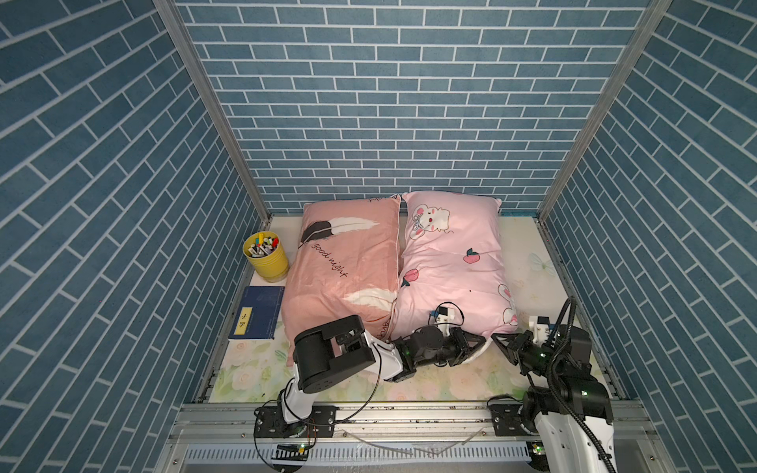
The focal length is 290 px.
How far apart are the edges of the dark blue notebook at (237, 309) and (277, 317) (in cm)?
13.4
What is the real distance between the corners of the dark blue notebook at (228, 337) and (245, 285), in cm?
17.6
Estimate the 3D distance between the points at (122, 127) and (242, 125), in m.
0.392
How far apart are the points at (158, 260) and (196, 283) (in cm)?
15.5
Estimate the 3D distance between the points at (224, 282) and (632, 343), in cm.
125.4
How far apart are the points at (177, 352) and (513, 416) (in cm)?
88.6
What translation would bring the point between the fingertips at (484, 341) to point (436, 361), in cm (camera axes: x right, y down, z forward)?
-13.8, 3.0, -5.3
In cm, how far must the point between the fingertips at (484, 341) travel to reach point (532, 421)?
19.7
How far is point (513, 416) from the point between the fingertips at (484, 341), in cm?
19.8
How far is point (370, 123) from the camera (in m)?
0.958
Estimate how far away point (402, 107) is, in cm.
91.6
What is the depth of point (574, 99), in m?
0.898
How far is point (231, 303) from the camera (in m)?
1.017
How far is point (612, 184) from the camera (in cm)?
87.8
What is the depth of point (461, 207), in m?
1.157
